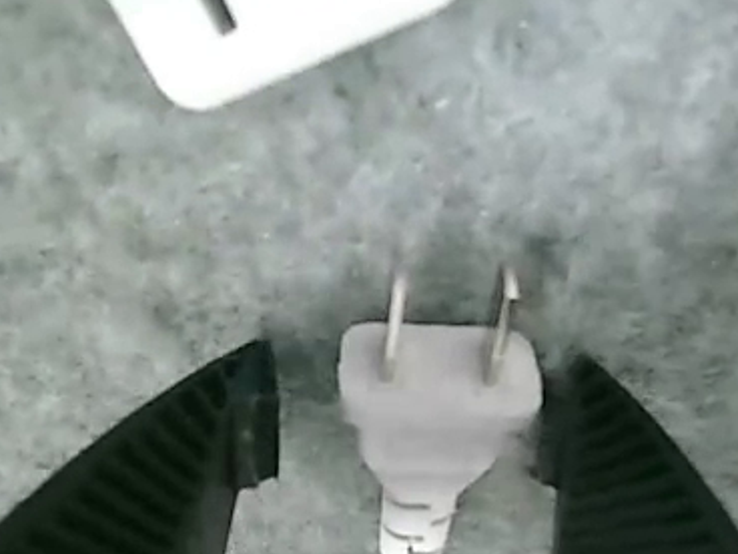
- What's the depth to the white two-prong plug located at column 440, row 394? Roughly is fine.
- 0.11 m.
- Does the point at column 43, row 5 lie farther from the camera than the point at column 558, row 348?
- No.
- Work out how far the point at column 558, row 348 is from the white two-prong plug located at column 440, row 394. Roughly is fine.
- 0.02 m.
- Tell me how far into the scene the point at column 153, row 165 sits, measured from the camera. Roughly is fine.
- 0.11 m.
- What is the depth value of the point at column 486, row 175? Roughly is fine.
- 0.10 m.
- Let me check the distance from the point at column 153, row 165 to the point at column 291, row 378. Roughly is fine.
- 0.03 m.
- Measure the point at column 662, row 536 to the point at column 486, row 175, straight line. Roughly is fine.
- 0.04 m.
